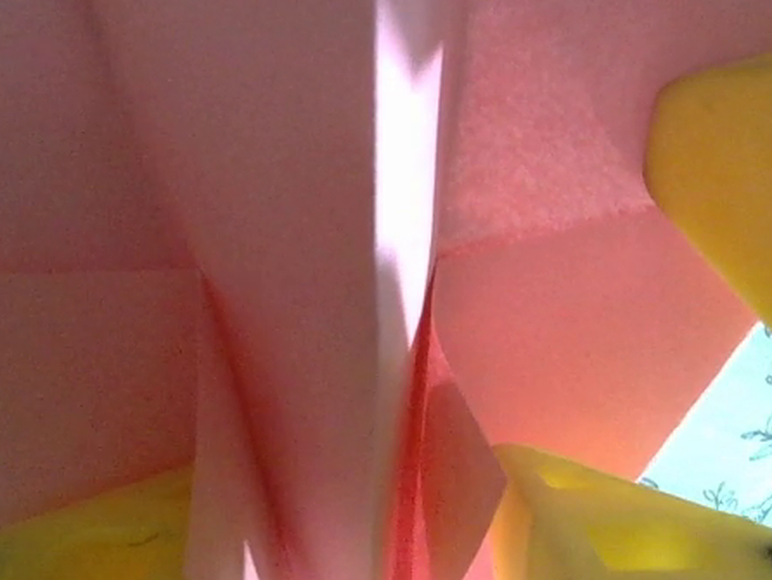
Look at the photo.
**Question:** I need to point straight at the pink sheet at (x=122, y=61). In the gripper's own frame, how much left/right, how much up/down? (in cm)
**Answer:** Left 2.9 cm, up 5.6 cm

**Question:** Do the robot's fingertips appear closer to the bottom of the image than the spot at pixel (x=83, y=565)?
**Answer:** No

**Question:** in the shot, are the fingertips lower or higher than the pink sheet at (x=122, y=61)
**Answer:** Lower

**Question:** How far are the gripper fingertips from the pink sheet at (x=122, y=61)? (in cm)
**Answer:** Roughly 6.4 cm

